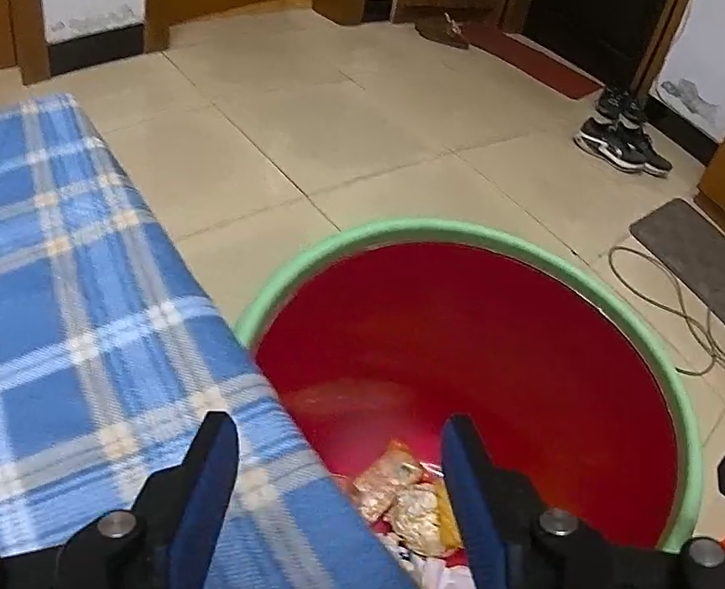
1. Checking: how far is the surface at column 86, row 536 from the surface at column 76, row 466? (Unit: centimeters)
10.7 cm
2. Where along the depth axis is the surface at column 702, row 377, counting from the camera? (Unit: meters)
1.022 m
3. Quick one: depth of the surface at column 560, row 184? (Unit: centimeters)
144.3 cm
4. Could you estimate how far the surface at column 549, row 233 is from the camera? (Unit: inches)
49.6 in
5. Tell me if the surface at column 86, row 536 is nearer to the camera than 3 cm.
no
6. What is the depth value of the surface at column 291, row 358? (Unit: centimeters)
29.3 cm
